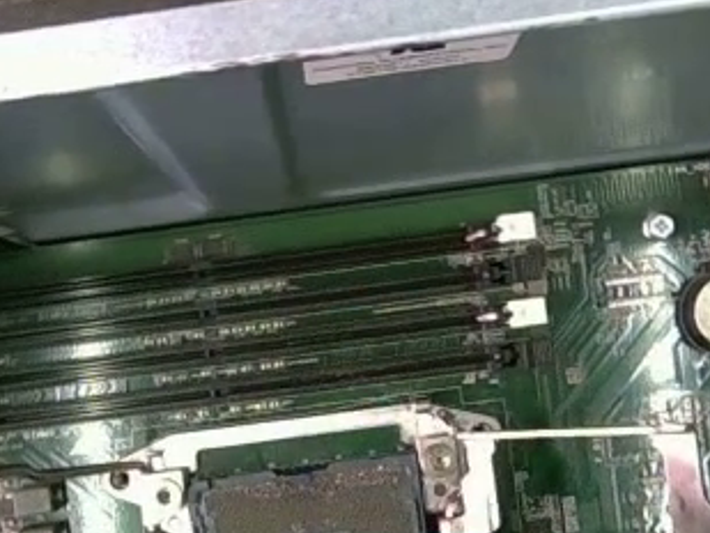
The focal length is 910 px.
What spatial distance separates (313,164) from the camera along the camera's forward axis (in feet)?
0.62

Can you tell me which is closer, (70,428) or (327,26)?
(327,26)

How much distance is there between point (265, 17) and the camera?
89mm

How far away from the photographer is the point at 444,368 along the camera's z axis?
0.23 meters

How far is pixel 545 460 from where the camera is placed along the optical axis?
0.765 ft

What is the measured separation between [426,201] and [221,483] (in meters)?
0.09

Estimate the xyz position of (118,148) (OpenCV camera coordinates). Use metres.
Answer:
(-0.041, -0.020, 0.157)

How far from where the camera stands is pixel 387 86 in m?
0.14

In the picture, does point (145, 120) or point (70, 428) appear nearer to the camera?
point (145, 120)

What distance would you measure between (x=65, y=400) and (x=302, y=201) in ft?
0.26

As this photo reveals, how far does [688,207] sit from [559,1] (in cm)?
16.4

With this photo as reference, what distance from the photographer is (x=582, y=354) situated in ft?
0.77

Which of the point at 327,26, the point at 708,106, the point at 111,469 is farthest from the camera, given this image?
the point at 111,469

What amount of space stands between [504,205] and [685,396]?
2.68 inches

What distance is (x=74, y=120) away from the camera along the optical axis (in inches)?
5.54

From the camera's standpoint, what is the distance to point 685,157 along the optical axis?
24.1 cm

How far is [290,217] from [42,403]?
0.08m

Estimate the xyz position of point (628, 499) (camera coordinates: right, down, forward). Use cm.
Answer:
(7.0, 6.0, 23.3)

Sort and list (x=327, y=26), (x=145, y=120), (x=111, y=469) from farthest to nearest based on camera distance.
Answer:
(x=111, y=469)
(x=145, y=120)
(x=327, y=26)

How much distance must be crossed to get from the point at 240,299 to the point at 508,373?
0.235 feet

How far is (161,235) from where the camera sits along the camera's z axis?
0.773 ft

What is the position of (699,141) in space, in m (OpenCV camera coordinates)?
(0.081, -0.029, 0.218)

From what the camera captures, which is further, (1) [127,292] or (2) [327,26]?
(1) [127,292]
